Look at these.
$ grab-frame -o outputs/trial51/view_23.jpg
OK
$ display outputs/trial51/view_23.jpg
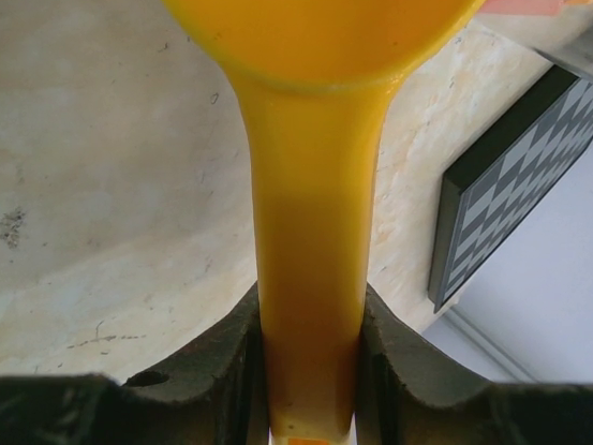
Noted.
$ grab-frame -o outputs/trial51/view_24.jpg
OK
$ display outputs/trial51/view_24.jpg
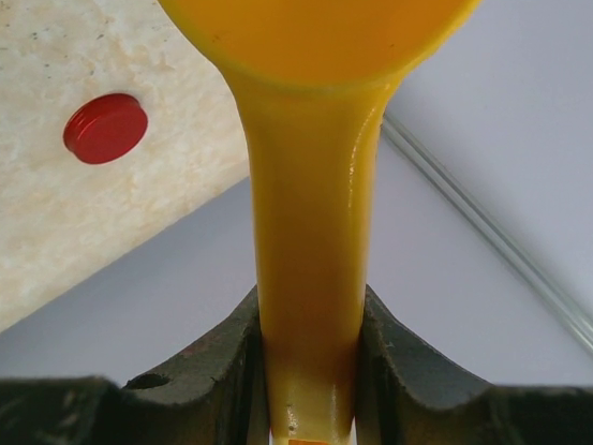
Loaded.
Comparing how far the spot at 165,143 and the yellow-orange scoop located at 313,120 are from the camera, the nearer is the yellow-orange scoop located at 313,120.
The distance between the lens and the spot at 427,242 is 75 cm.
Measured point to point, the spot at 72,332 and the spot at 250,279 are 23 cm apart.
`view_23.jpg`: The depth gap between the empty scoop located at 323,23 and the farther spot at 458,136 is 22 cm.
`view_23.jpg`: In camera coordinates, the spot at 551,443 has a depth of 3 cm.
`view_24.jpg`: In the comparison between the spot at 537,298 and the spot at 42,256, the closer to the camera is the spot at 42,256.
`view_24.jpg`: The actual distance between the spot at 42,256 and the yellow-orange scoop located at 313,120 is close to 47 cm.
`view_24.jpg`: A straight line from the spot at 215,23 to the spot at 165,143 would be 41 cm long.
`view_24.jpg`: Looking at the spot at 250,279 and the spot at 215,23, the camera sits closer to the spot at 215,23.
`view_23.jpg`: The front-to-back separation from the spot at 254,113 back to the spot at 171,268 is 9 cm.
